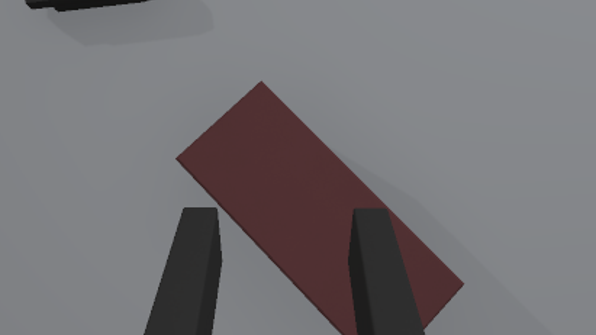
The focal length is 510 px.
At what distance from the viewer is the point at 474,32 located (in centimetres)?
22.5

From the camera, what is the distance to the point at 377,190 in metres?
0.21

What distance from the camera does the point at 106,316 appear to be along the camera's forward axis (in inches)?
7.72

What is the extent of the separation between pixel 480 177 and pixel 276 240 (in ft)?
0.32

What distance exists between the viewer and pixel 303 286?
0.17 meters

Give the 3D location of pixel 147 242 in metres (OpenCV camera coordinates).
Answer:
(-0.059, 0.029, 0.201)

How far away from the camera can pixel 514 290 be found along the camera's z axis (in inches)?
8.25

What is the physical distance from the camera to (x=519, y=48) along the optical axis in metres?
0.23

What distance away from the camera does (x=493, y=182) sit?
21.5 cm

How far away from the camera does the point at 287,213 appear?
0.17 meters

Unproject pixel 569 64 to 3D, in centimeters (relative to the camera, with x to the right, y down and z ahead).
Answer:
(12.0, -4.6, 22.6)

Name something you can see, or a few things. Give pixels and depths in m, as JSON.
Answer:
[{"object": "block", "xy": [303, 206], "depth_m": 0.174}]
